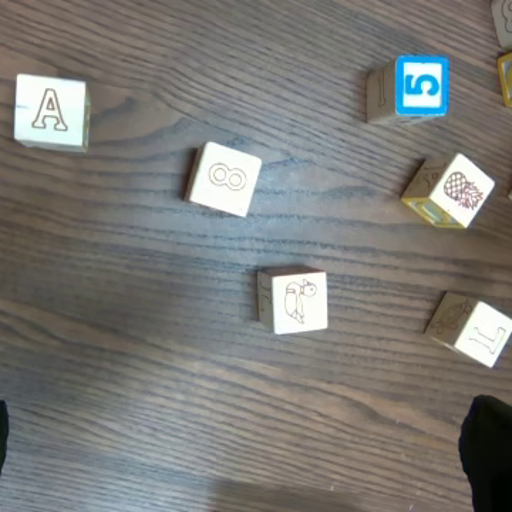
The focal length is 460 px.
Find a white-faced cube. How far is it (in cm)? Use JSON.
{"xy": [53, 98], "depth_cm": 20.8}
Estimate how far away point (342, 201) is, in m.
0.271
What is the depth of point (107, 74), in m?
0.240
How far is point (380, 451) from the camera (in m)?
0.292
